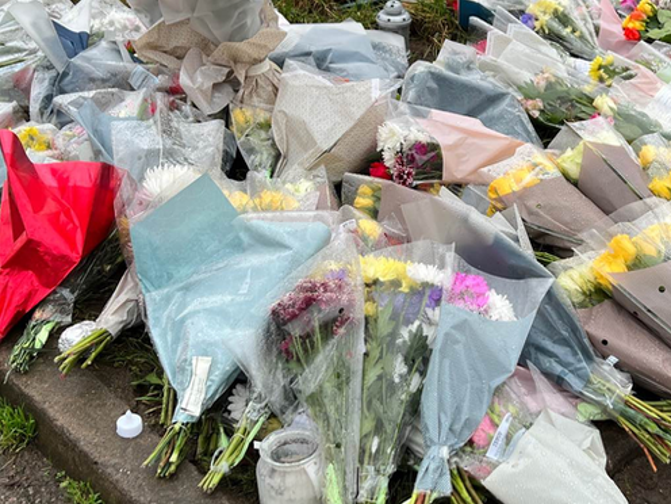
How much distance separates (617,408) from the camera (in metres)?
2.20

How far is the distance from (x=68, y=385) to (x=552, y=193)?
137 centimetres

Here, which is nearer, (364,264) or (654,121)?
(364,264)

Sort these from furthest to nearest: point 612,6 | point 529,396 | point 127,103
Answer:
1. point 612,6
2. point 127,103
3. point 529,396

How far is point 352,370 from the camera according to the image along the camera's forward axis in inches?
83.3

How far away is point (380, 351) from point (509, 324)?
0.29 metres

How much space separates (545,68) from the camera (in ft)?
10.8

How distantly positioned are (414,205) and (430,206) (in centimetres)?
5

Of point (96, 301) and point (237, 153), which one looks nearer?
point (96, 301)

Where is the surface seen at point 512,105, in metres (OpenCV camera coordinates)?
(0.58, -0.48, 3.11)

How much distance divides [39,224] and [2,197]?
329mm

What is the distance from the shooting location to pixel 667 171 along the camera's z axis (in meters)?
2.70

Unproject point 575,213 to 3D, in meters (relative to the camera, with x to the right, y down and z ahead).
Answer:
(0.66, -0.11, 2.60)

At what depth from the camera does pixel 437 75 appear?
124 inches

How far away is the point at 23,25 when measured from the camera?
11.2 feet

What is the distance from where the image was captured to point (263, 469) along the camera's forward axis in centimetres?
206

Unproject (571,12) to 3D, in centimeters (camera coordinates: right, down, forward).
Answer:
(93, -94, 372)

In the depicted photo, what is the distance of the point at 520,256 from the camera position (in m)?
2.28

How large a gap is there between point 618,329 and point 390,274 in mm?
578

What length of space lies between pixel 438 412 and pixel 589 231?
70 cm

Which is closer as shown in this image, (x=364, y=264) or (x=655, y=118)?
(x=364, y=264)

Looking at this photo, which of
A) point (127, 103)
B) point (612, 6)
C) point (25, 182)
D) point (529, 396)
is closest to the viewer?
point (529, 396)

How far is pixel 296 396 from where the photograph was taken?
220cm
